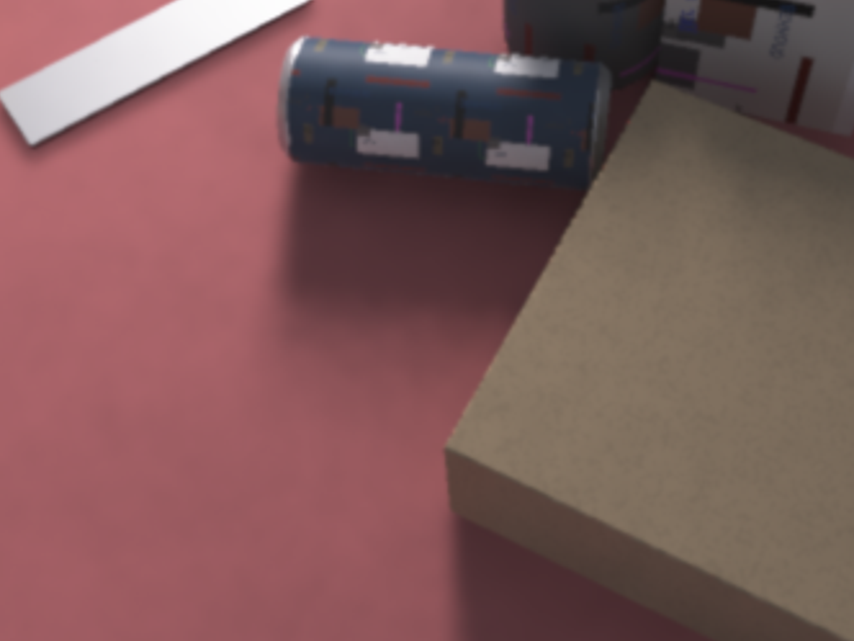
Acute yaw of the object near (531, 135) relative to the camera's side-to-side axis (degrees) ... 8
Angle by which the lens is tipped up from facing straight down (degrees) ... 28
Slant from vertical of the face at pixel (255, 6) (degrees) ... 89
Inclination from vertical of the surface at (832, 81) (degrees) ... 0
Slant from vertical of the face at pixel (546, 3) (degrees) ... 0
